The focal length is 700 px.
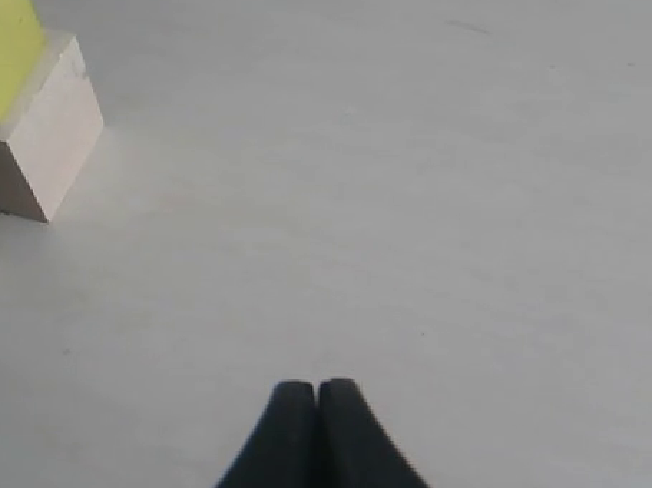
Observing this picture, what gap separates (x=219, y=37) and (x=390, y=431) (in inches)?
12.09

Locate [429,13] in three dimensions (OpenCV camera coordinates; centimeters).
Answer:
(7.8, -17.4, 53.6)

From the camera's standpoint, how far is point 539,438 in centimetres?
37.5

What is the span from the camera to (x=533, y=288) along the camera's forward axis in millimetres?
420

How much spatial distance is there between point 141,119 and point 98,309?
0.463 ft

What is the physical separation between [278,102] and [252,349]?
7.19 inches

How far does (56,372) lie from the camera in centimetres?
37.9

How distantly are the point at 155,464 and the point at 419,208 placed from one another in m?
0.216

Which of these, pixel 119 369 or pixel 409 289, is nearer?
pixel 119 369

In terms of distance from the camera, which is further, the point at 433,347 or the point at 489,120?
the point at 489,120

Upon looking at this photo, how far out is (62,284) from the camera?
405mm

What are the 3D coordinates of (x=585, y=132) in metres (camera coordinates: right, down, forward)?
(0.175, -0.076, 0.484)

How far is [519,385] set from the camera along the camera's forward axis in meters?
0.389

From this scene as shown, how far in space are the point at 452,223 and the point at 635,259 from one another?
0.110 metres

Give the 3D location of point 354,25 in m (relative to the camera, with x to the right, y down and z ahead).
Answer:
(0.021, -0.164, 0.527)

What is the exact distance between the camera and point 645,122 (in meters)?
0.491

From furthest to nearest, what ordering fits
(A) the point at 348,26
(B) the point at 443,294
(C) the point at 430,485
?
(A) the point at 348,26
(B) the point at 443,294
(C) the point at 430,485

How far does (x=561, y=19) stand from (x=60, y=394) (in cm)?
43.7

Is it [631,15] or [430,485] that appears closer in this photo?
[430,485]

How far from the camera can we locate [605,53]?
0.523m

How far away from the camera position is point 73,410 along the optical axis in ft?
1.210

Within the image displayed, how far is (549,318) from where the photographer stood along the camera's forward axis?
410 millimetres

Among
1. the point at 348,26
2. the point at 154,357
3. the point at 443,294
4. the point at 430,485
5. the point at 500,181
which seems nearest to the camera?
the point at 430,485
